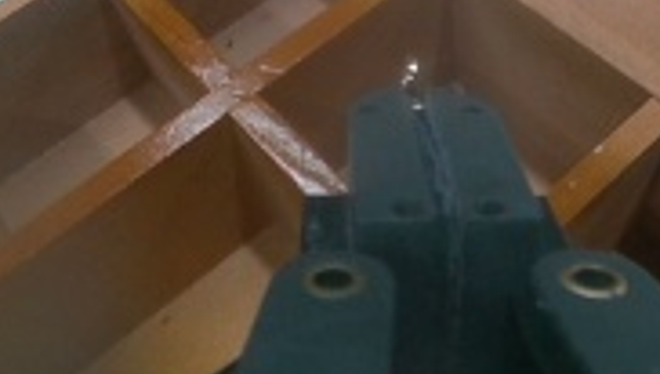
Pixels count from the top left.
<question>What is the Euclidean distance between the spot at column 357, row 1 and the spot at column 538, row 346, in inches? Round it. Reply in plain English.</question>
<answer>About 5 in.</answer>
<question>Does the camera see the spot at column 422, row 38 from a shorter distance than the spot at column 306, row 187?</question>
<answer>no</answer>
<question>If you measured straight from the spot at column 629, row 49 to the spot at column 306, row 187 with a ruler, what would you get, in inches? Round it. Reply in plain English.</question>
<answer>roughly 3 in</answer>
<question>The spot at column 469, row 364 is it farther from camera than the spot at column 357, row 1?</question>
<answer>no</answer>
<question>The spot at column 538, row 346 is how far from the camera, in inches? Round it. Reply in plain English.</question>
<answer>Estimated at 3 in.</answer>
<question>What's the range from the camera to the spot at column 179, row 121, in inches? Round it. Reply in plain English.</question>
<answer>Its depth is about 6 in.</answer>
